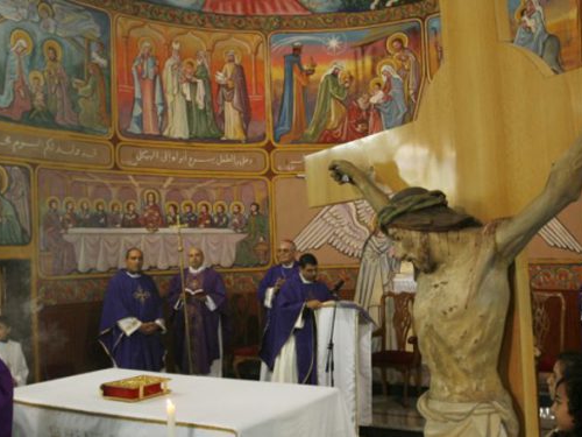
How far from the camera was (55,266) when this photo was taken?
8.39 metres

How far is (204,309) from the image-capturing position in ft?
29.5

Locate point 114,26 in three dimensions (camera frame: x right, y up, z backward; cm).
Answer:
(-249, 272, -947)

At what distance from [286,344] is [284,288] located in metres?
0.69

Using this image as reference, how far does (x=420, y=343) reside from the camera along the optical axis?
1.98 meters

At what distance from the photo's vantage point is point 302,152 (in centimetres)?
1084

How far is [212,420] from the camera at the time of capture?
11.1ft

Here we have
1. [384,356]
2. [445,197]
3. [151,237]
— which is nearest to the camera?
[445,197]

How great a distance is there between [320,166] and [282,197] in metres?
8.18

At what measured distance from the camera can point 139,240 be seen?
9.52m

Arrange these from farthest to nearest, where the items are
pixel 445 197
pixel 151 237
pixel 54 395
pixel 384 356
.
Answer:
pixel 151 237, pixel 384 356, pixel 54 395, pixel 445 197

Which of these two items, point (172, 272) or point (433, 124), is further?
point (172, 272)

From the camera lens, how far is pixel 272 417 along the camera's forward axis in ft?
11.6

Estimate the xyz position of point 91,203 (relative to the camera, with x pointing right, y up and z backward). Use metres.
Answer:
(-2.68, 0.20, -8.97)

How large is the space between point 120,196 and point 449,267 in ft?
26.3

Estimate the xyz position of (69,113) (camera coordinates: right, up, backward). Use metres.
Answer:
(-2.92, 1.38, -8.79)

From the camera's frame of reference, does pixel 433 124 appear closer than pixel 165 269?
Yes

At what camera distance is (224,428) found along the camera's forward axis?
3.26 meters

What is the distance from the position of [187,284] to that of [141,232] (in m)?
1.07

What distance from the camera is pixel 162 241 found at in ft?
32.0

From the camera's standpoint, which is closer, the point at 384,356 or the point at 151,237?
the point at 384,356

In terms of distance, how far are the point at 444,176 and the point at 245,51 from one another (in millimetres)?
9077

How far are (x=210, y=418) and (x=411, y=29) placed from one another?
8709 mm
